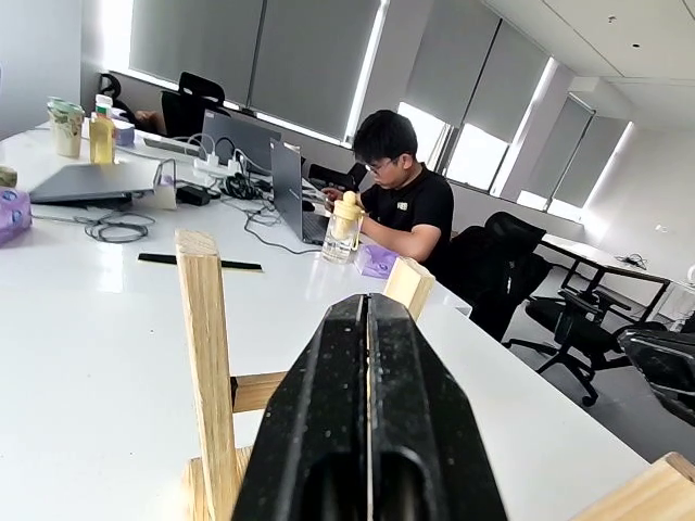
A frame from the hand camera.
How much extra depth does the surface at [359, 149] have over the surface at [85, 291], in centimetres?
63.8 centimetres
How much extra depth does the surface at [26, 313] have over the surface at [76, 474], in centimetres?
11.6 centimetres
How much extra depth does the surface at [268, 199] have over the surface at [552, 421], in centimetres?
56.3 centimetres
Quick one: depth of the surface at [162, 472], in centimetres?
27.0 centimetres
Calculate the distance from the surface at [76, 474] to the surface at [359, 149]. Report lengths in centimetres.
102.2 centimetres
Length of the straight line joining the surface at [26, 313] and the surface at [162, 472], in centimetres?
25.9 centimetres
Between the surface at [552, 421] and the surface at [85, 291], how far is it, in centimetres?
68.1 centimetres
